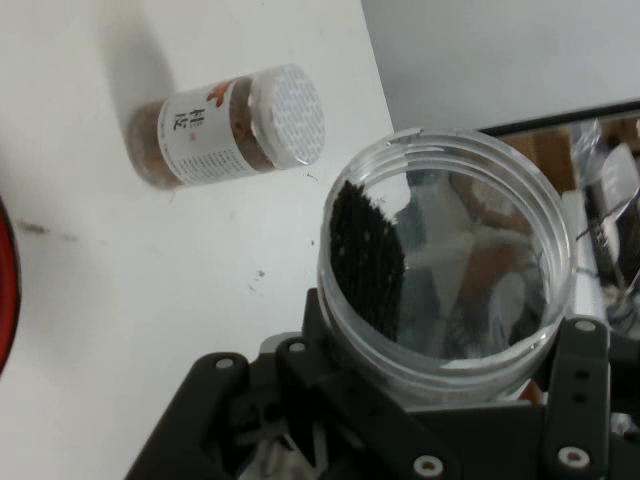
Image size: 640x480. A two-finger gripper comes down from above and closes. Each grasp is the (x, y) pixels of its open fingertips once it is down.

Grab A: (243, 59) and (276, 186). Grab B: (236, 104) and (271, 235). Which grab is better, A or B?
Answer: A

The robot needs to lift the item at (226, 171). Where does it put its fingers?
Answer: [[243, 57], [276, 188]]

